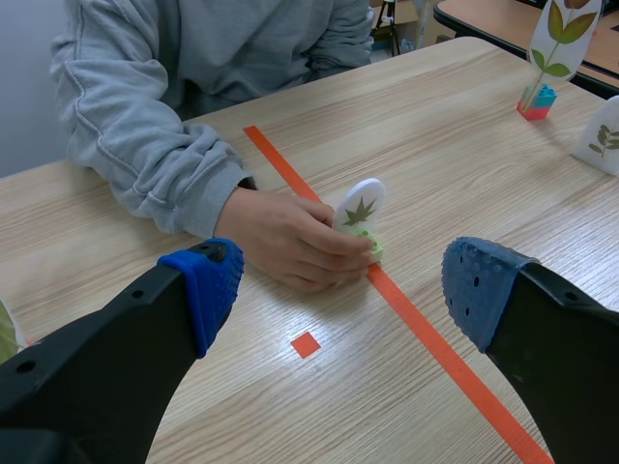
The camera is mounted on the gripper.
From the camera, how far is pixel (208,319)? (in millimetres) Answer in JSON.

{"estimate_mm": 108}

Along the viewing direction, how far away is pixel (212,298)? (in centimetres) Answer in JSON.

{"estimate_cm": 10.8}

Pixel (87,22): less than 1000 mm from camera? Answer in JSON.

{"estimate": true}

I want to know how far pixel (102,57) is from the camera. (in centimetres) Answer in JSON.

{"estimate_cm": 41.5}

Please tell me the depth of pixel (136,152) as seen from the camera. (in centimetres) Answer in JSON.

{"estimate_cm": 37.2}

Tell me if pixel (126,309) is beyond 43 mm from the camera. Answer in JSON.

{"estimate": true}

